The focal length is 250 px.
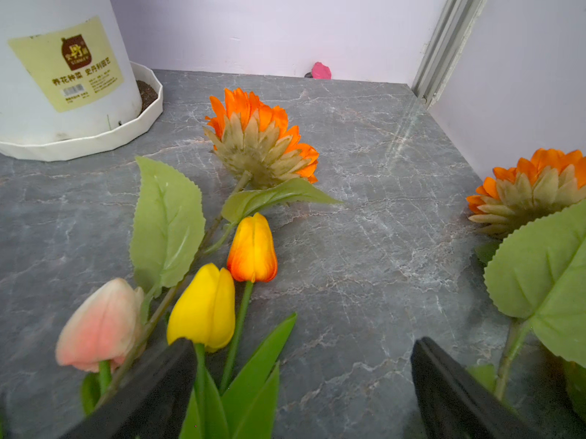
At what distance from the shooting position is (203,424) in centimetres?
11.1

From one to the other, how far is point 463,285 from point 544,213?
0.08m

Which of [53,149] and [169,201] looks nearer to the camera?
[169,201]

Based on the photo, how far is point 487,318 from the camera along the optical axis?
0.17 metres

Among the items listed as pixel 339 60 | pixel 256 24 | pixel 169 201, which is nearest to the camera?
pixel 169 201

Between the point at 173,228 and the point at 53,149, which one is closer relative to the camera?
the point at 173,228

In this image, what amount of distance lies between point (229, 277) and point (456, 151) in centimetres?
29.9

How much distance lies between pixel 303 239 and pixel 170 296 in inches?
3.97

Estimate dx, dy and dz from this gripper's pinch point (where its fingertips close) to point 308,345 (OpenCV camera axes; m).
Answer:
(0.006, 0.025, 0.060)

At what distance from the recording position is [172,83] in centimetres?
32.8

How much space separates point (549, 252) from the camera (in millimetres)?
147

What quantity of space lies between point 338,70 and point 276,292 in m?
0.36

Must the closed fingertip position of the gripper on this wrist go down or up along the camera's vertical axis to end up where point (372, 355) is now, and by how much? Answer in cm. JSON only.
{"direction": "down", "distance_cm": 3.2}

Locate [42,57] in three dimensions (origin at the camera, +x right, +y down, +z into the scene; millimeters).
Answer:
(-179, -108, 180)

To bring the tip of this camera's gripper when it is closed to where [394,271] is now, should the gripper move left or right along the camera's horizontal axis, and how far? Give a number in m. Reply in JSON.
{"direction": "right", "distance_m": 0.076}

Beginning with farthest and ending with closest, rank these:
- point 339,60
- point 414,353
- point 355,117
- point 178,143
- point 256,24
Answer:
point 339,60 > point 256,24 > point 355,117 > point 178,143 > point 414,353

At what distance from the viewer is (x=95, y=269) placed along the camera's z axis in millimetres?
176

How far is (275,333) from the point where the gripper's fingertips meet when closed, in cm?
5.7

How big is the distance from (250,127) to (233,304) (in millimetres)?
112

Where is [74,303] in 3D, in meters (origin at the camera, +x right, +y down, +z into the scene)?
(-0.139, 0.049, 0.163)

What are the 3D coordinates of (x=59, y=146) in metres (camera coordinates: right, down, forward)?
(-0.206, -0.060, 0.222)

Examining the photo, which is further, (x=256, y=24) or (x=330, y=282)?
(x=256, y=24)

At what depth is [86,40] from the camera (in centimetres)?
19.4

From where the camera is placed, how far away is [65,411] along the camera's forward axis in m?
0.13

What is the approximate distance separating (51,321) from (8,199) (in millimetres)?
119

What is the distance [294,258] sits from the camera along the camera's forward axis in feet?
0.63

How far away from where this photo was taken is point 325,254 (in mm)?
195
